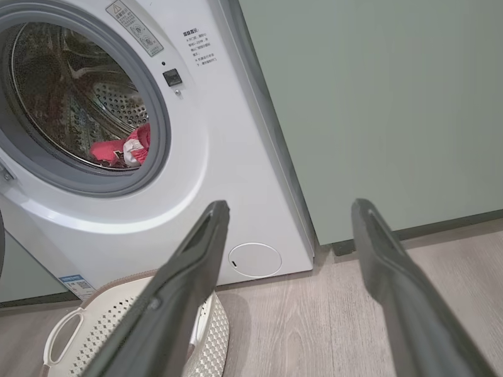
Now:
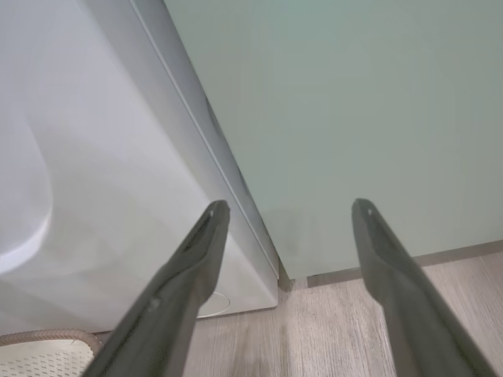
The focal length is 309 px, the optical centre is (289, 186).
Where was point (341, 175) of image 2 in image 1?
[344, 164]
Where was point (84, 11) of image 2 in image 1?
[240, 90]
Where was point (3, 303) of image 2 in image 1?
[147, 252]
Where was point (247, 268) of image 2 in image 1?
[293, 229]
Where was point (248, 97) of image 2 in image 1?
[297, 123]
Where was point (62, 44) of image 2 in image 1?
[230, 102]
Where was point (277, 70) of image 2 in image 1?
[309, 111]
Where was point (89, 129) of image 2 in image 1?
[230, 137]
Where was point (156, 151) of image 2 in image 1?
[256, 148]
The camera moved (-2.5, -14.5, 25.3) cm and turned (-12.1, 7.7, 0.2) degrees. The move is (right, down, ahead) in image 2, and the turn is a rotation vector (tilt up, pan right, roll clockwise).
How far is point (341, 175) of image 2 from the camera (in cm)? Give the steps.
Match in image 1: (344, 164)
Lens distortion: small
With the camera's turn undone = (344, 164) rotated by (12.1, -7.7, -0.2) degrees = (303, 97)
Shift in y = 97 - 175 = -78 px
Pixels from centre = 97 - 186 = -89 px
Depth = (focal length * move down - pixels from centre * move ahead) / shift = (309 * (-14.5) - (-89) * 25.3) / (-78) = (-4480.5 - (-2251.7)) / (-78) = -2228.8 / (-78) = 28.6 cm
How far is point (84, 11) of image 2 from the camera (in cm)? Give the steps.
Match in image 1: (240, 90)
Lens distortion: too large to triangulate
Depth ≈ 16.1 cm
